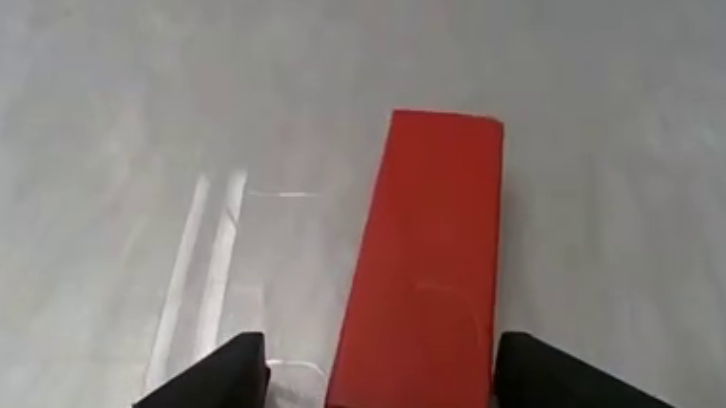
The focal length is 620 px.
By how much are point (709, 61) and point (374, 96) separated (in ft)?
0.313

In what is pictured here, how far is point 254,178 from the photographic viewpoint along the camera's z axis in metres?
0.151

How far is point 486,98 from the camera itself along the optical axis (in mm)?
174

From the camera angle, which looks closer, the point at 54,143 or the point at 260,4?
the point at 54,143

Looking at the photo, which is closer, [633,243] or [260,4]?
[633,243]

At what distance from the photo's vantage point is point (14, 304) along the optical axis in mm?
123

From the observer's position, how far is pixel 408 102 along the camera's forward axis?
17.3 cm

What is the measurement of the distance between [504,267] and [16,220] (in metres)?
0.113

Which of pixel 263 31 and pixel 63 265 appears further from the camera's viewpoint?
pixel 263 31

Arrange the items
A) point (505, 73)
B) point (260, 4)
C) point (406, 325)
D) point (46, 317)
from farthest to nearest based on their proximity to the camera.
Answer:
point (260, 4) > point (505, 73) > point (46, 317) > point (406, 325)

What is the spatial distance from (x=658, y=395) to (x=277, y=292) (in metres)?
0.074

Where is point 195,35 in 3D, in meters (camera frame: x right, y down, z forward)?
(-0.054, -0.054, 0.198)

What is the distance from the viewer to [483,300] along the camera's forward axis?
103 millimetres

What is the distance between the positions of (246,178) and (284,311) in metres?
0.041

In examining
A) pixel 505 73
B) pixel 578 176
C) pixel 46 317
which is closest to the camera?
pixel 46 317

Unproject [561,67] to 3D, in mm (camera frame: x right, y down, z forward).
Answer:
(56, -38, 184)

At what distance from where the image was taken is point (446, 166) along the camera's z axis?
126 millimetres

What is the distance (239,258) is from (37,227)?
0.050 meters

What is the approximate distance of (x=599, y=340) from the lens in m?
0.120

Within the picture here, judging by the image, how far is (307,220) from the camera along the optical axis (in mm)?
141

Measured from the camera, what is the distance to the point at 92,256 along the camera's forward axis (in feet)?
0.434

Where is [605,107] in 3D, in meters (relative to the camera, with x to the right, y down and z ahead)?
(0.063, -0.025, 0.171)

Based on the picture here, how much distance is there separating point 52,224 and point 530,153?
4.60 inches
